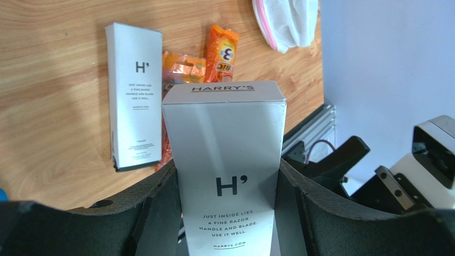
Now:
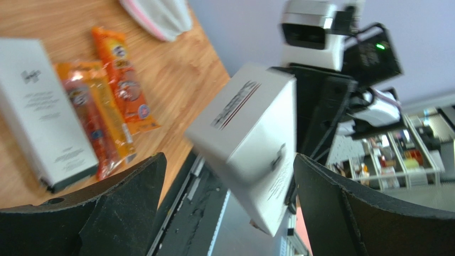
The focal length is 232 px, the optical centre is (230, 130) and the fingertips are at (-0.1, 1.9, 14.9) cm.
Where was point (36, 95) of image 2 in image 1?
[137, 85]
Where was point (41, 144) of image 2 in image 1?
[123, 130]
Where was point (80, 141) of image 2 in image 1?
[154, 137]
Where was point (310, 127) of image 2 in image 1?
out of view
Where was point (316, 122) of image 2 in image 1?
out of view
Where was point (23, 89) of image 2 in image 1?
[130, 77]
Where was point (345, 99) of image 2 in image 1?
out of view
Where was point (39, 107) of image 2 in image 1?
[135, 97]
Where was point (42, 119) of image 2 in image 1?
[133, 109]
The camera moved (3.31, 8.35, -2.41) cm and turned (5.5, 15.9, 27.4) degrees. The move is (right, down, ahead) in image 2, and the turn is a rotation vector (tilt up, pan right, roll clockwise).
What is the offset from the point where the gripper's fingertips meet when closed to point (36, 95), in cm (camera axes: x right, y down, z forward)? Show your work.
In image 1: (137, 85)
Lens distortion: small
With the camera's turn undone = (137, 85) rotated by (-5.5, -15.9, -27.4) degrees = (46, 174)
Parallax in y = 174 - 95 = 79 px
Pixels from centre = 174 - 130 = 44 px
Depth = (focal length * move down - pixels from centre * move ahead) / parallax = (232 * 8.35 - 44 * (-2.41)) / 79 = (1937.2 - (-106.04)) / 79 = 2043.24 / 79 = 25.9 cm
Right of the camera ≈ -22.1 cm
Down from the camera ≈ -4.0 cm
From the fingertips = (right, down, depth) - fingertips = (-22.1, -4.0, 25.9) - (-0.1, 1.9, 14.9) = (-22.0, -5.9, 11.0) cm
Between the fingers? no
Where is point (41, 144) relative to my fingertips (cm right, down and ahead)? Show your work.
In image 1: (123, 130)
Lens distortion: small
With the camera's turn undone = (123, 130) rotated by (-5.5, -15.9, -27.4) degrees = (52, 231)
Parallax in y = 231 - 144 = 87 px
Pixels from centre = 231 - 130 = 101 px
Depth = (focal length * move down - pixels from centre * move ahead) / parallax = (232 * 8.35 - 101 * (-2.41)) / 87 = (1937.2 - (-243.41)) / 87 = 2180.61 / 87 = 25.1 cm
Right of the camera ≈ -20.8 cm
Down from the camera ≈ 1.5 cm
From the fingertips = (right, down, depth) - fingertips = (-20.8, 1.5, 25.1) - (-0.1, 1.9, 14.9) = (-20.7, -0.4, 10.2) cm
Between the fingers? no
